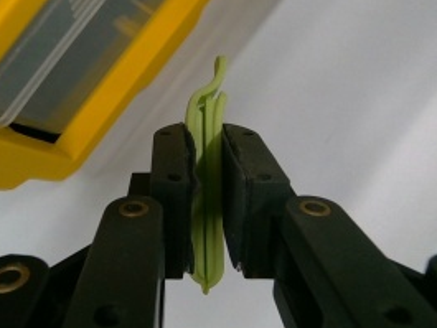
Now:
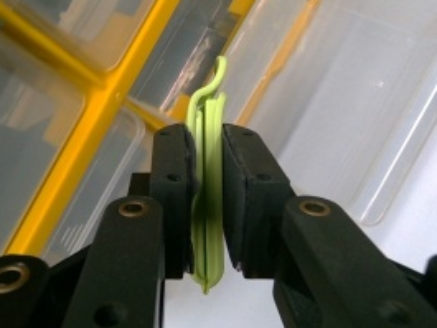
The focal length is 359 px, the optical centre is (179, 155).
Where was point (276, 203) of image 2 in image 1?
on the gripper
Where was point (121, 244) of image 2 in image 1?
on the gripper
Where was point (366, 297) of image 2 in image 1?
on the gripper
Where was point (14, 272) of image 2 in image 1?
on the gripper
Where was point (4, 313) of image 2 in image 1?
on the gripper
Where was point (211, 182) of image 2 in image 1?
moved
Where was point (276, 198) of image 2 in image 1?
on the gripper
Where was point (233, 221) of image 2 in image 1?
on the gripper
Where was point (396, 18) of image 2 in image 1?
out of view
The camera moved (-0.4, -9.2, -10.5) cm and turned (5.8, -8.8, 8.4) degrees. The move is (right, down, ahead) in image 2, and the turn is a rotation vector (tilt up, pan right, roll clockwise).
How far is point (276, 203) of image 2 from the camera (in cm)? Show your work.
Match in image 1: it moves with the camera, so can't triangulate
Depth ≈ 8.1 cm
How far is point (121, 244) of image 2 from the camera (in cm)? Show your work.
Match in image 1: it moves with the camera, so can't triangulate
Depth ≈ 6.5 cm
